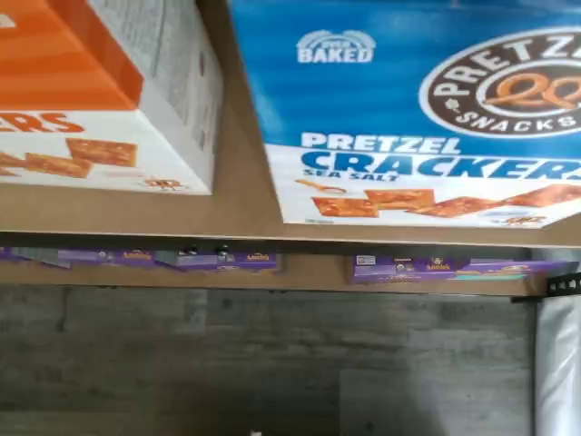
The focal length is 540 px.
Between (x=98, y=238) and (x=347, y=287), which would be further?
(x=347, y=287)

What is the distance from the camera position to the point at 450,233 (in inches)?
11.88

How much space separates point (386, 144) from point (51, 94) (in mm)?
104

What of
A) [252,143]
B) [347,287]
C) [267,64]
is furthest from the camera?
[347,287]

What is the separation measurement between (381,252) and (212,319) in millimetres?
711

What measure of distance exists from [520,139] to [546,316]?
87.7 cm

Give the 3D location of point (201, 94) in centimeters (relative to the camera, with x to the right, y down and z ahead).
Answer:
(-4.6, -6.4, 26.4)

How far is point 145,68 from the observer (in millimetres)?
183

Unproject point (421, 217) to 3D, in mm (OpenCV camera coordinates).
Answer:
(63, -5, 277)

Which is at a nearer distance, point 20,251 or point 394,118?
point 394,118

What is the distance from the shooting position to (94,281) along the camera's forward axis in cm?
96.7

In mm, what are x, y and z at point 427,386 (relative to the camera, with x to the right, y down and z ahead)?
(229, 281, 976)

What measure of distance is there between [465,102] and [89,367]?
3.296 feet

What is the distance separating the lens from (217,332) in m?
1.004

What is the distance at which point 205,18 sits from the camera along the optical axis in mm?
321

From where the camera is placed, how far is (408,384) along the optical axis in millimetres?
978

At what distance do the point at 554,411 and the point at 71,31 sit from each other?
0.994 meters

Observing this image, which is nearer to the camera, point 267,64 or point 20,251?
point 267,64

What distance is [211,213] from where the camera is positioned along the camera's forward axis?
12.13 inches

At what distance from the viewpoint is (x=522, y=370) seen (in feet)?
3.187

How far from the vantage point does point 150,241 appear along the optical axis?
33.7cm

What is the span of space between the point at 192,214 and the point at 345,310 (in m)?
0.725

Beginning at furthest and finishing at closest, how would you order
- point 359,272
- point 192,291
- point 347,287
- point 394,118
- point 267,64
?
point 192,291 > point 347,287 > point 359,272 > point 394,118 > point 267,64
